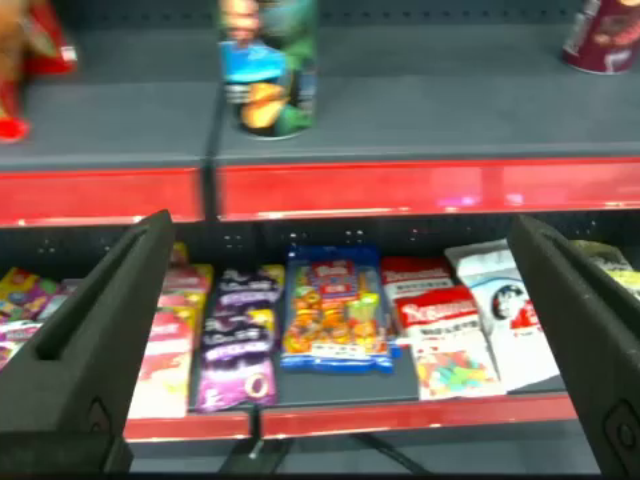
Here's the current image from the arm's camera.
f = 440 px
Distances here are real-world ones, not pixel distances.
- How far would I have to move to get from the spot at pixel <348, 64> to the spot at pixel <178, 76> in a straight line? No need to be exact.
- About 176 mm
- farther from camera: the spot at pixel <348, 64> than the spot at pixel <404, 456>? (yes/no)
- No
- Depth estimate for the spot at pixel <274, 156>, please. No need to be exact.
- About 326 mm
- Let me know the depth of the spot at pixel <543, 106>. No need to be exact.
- About 396 mm
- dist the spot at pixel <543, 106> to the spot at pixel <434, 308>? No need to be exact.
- About 372 mm
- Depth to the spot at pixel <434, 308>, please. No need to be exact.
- About 690 mm
